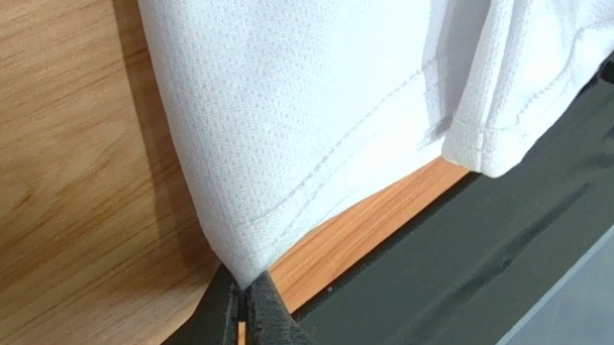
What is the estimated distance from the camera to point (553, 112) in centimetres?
19.7

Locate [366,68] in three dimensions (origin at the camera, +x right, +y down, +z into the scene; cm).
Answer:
(1.2, -2.3, 14.5)

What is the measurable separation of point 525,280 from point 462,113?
15.3cm

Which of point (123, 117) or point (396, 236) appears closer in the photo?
point (123, 117)

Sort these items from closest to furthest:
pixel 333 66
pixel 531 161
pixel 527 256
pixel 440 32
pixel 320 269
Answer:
pixel 333 66 → pixel 440 32 → pixel 320 269 → pixel 531 161 → pixel 527 256

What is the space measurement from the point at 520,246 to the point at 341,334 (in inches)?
4.30

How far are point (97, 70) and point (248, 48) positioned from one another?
1.09 inches

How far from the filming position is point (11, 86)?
9.5cm

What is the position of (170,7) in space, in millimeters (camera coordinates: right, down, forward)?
(-22, -27, 105)

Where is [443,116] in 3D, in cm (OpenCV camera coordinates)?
(3.5, -1.5, 17.7)

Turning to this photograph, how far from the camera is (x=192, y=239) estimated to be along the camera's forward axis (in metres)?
0.139

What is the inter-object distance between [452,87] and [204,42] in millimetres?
84

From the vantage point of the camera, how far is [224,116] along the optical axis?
11.9 cm

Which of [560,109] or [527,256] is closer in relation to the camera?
[560,109]

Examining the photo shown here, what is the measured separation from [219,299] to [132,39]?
4.8 centimetres

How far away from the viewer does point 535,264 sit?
0.302 metres

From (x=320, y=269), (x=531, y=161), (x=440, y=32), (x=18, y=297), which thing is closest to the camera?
(x=18, y=297)

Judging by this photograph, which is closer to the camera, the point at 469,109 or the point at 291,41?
the point at 291,41

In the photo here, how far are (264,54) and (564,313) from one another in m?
0.312

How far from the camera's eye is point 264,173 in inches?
5.11

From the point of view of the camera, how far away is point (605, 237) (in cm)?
36.6

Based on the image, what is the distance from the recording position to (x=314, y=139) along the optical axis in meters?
0.139

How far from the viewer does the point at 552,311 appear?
356 mm
